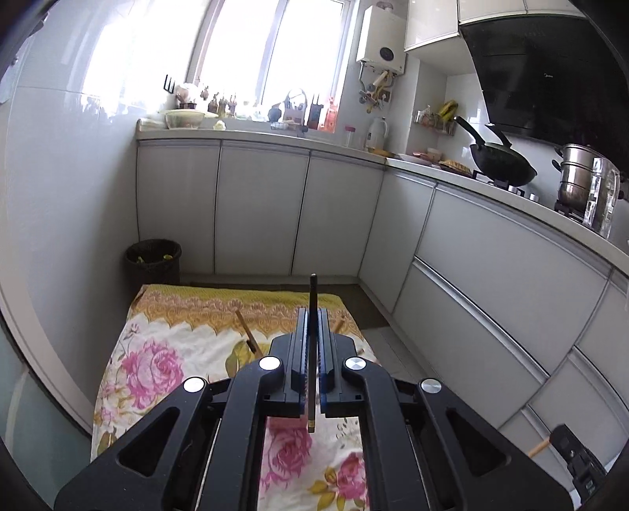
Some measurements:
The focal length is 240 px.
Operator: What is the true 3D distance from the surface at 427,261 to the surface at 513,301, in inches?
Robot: 16.3in
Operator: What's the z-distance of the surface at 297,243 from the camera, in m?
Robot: 1.219m
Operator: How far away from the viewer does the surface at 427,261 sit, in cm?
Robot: 89.3cm
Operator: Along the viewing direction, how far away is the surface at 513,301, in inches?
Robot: 20.3in
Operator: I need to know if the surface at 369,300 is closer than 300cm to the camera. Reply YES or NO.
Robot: YES
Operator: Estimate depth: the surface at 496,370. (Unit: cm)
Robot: 52.7cm
